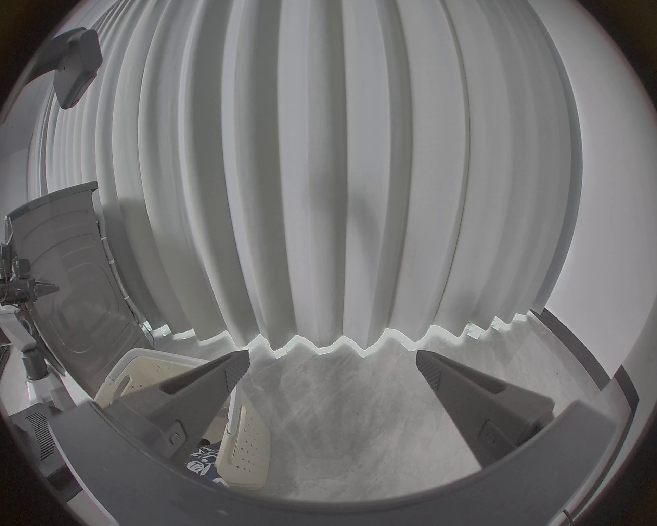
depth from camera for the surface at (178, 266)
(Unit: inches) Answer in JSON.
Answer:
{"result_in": 23.3}
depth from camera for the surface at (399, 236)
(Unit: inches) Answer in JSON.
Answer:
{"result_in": 22.7}
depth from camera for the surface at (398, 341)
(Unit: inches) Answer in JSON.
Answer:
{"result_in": 30.3}
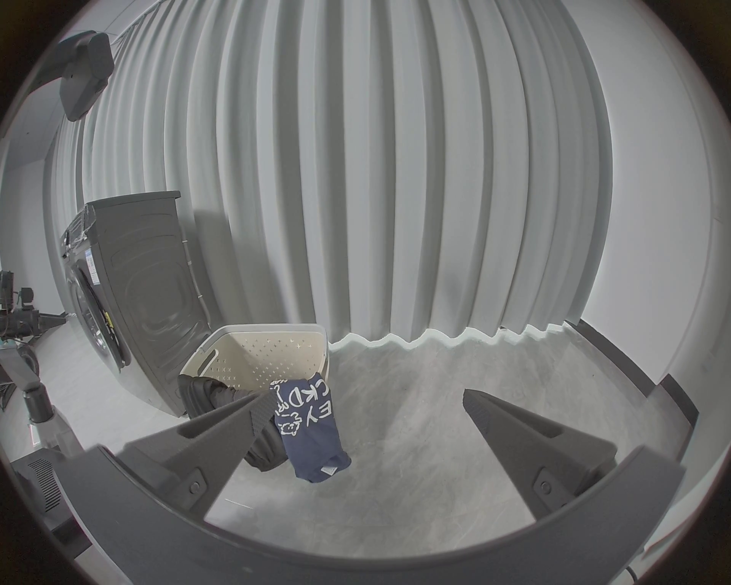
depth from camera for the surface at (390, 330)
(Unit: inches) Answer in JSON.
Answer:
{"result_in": 41.1}
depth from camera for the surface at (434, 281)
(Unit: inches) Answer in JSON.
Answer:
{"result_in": 36.6}
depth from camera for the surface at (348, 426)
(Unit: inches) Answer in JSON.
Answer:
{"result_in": 23.9}
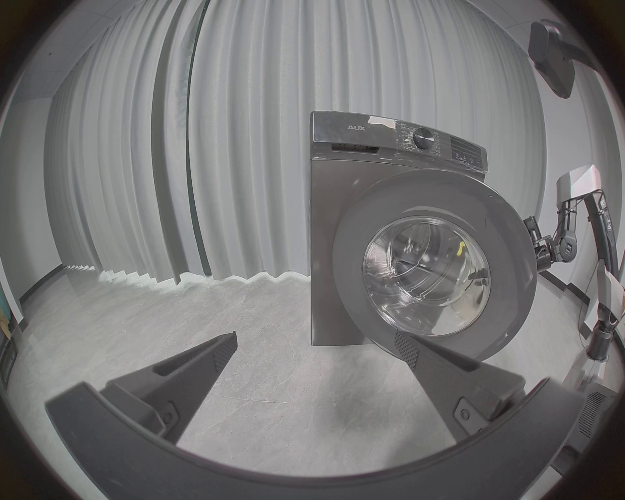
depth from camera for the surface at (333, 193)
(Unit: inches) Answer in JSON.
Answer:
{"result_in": 16.6}
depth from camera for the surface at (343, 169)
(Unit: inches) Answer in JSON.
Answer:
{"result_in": 15.5}
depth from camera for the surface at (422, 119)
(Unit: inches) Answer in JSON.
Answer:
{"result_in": 30.2}
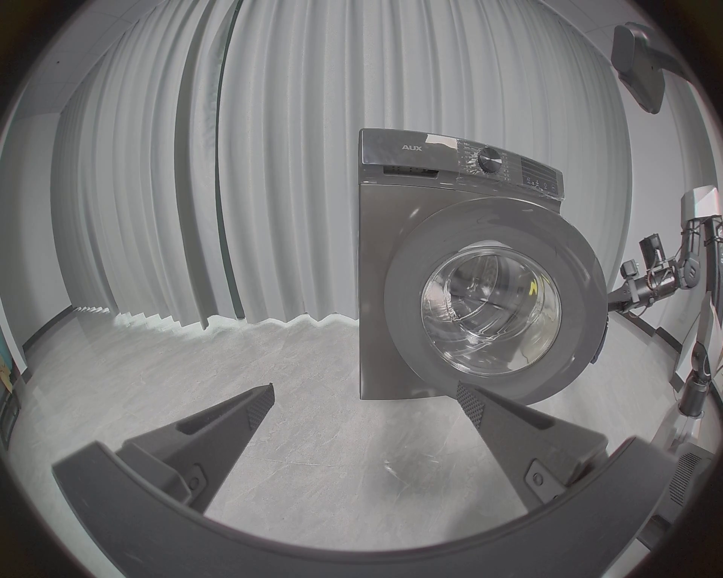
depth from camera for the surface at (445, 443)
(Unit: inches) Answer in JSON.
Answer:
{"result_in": 19.9}
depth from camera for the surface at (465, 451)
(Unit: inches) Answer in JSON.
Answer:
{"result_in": 18.4}
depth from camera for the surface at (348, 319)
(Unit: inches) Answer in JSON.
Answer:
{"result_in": 48.1}
